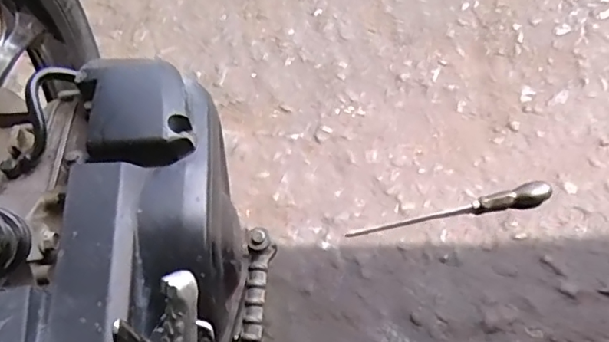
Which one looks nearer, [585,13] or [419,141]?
[419,141]

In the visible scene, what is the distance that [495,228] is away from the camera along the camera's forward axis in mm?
775

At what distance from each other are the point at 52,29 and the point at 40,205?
30.0 centimetres

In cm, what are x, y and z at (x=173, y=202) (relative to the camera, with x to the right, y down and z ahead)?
(-9.4, 2.3, 38.8)

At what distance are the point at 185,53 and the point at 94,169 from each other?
2.035 feet

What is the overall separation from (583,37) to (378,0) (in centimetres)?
36.7

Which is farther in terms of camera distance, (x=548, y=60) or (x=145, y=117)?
(x=548, y=60)

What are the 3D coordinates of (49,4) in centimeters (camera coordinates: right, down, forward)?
(-27.4, -17.9, 58.1)

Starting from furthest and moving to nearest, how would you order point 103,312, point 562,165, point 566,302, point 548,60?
point 548,60
point 562,165
point 566,302
point 103,312

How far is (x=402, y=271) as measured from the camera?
75.6 cm

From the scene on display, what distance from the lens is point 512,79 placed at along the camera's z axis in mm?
910

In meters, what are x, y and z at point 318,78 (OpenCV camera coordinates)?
(0.024, -0.159, 0.928)

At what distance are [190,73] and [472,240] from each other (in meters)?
0.55

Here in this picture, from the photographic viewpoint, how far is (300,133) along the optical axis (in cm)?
87.4

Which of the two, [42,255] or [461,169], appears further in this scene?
[461,169]

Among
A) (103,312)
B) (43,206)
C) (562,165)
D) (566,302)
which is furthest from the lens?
(562,165)

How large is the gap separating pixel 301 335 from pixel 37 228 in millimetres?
435

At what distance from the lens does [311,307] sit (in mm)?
735

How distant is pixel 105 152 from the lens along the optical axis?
1.281ft

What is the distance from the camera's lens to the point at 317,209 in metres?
0.81

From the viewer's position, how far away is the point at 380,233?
0.79 metres

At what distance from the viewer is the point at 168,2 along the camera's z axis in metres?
1.02

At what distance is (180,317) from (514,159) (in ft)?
2.30
